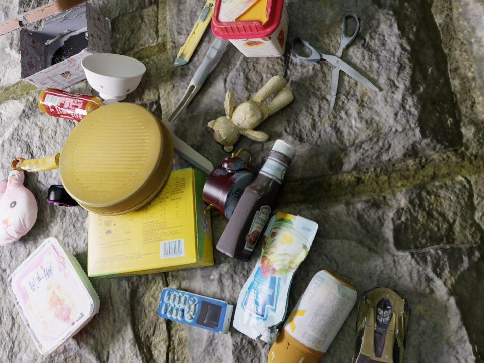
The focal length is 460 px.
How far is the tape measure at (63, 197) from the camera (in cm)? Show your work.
Opposite edges: (46, 199), (78, 203)
True span ≈ 6.0 cm
Span in pixels = √((78 - 46)² + (203 - 199)²) = 32 px
Depth = focal length · true span / span in pixels = 460 · 6.0 / 32 = 86.2 cm
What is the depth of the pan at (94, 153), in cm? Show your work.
Opposite edges: (12, 168), (173, 144)
True span ≈ 28.6 cm
Span in pixels = √((173 - 12)² + (168 - 144)²) = 163 px
Depth = focal length · true span / span in pixels = 460 · 28.6 / 163 = 80.7 cm
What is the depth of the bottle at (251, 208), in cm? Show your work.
Opposite edges: (287, 142), (230, 256)
True span ≈ 19.8 cm
Span in pixels = √((287 - 230)² + (256 - 142)²) = 127 px
Depth = focal length · true span / span in pixels = 460 · 19.8 / 127 = 71.7 cm
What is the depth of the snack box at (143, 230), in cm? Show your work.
Opposite edges: (88, 222), (211, 222)
True span ≈ 20.8 cm
Span in pixels = 211 - 88 = 123 px
Depth = focal length · true span / span in pixels = 460 · 20.8 / 123 = 77.8 cm
